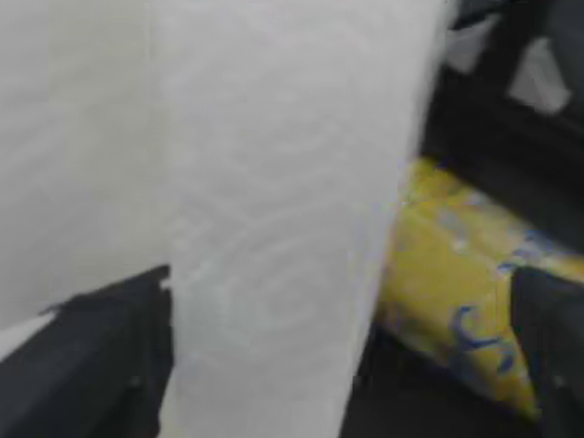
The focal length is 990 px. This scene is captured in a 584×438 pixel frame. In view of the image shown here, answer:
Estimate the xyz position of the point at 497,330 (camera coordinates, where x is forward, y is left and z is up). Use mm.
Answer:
(397, -83, -45)

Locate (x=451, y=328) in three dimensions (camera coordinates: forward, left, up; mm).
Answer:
(404, -66, -45)

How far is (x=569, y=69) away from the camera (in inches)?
21.70

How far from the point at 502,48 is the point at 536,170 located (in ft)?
0.239

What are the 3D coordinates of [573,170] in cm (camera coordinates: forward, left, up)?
(55.9, -16.0, 2.8)

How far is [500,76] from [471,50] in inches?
0.89

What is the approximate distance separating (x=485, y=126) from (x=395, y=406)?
20.7cm

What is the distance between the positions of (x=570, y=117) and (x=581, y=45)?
45 millimetres

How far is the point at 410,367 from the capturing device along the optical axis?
1.506 ft

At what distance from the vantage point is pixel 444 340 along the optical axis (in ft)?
1.338

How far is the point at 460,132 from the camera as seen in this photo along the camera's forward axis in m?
0.591

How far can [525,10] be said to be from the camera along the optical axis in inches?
21.45

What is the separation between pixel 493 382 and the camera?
0.409m

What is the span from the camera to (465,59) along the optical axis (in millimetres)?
573

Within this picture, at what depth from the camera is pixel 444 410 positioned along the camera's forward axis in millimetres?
445

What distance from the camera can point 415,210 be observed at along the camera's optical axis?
0.414 meters
